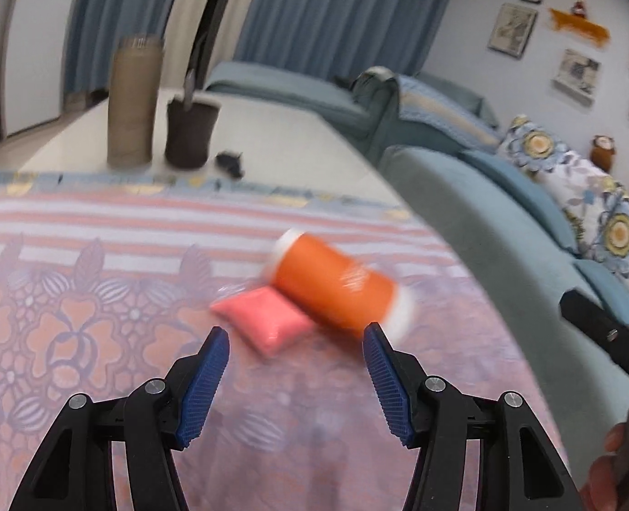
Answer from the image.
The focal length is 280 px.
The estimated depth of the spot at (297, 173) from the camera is 18.1 inches.
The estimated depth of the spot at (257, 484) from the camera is 4.8 inches.
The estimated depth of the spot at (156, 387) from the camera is 2.6 inches.
